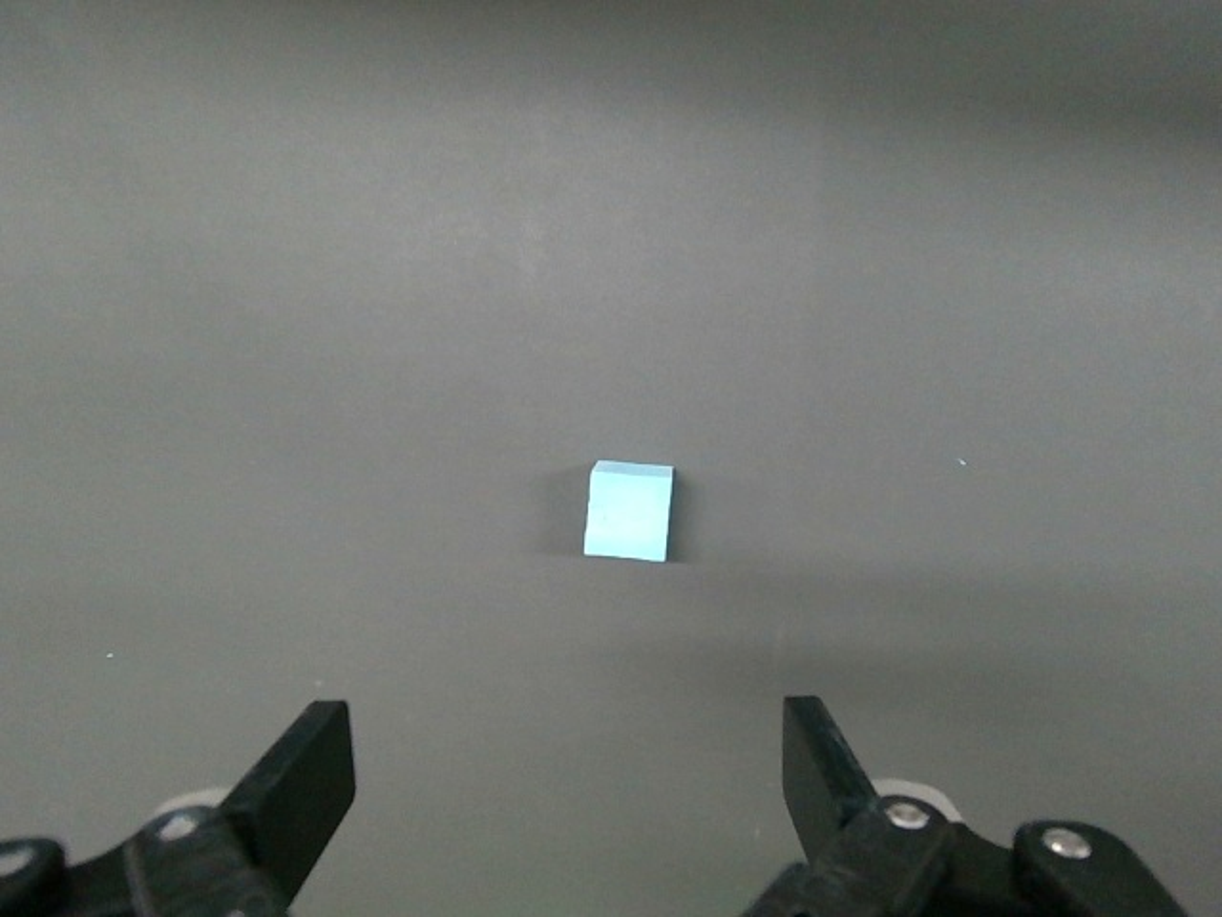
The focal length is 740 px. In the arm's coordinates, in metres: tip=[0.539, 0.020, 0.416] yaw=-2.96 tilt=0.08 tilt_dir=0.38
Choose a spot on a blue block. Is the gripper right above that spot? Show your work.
Blue block: pixel (627, 512)
Spot straight below the gripper: (643, 503)
Offset right in the image ≈ -0.011 m
Offset up in the image ≈ -0.007 m
Image right, in the arm's axes = (cos(yaw), sin(yaw)) = (cos(-2.96), sin(-2.96)) = (-0.984, -0.181)
Image up, in the arm's axes = (-sin(yaw), cos(yaw)) = (0.181, -0.984)
Move = offset right × image right + offset up × image up = -0.011 × (-0.984, -0.181) + (-0.007) × (0.181, -0.984) = (0.010, 0.009) m
New position = tip + move = (0.539, 0.020) + (0.010, 0.009) = (0.549, 0.029) m
Distance to move = √(0.010² + 0.009²) = 0.013 m
Lined up (within 0.02 m)? 0.013 < 0.02, so yes
